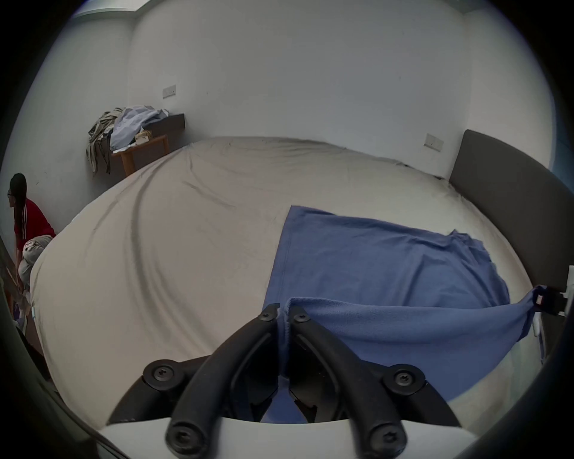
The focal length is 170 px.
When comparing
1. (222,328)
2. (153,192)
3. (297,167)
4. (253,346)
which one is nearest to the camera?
(253,346)

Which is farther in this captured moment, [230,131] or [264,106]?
[230,131]

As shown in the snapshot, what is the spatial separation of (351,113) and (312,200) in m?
0.911

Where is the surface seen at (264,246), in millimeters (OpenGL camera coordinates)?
(-38, -27, -284)

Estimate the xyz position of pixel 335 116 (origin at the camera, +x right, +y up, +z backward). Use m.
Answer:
(0.321, 0.753, -0.930)

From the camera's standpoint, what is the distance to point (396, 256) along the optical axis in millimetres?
279

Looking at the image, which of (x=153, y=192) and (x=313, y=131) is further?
(x=313, y=131)

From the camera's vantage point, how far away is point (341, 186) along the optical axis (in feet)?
1.672

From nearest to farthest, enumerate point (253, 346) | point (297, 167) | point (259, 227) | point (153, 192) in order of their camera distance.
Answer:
point (253, 346), point (259, 227), point (153, 192), point (297, 167)

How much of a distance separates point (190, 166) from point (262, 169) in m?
0.299

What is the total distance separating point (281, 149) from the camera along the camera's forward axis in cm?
82.6

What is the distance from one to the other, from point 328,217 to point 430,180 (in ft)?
3.209

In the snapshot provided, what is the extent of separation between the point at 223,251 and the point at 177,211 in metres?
0.187

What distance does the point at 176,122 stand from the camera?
1.000 meters

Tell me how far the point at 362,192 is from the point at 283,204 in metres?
0.270

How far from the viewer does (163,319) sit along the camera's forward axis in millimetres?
162

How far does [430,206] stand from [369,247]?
450 mm

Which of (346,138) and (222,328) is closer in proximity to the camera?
(222,328)

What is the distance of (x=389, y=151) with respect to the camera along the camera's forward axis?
97.6cm

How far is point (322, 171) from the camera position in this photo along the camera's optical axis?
0.598 meters

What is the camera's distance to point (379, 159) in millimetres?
960

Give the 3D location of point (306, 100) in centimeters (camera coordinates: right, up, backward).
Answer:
(12.5, 85.2, -90.3)

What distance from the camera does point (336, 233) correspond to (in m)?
0.324
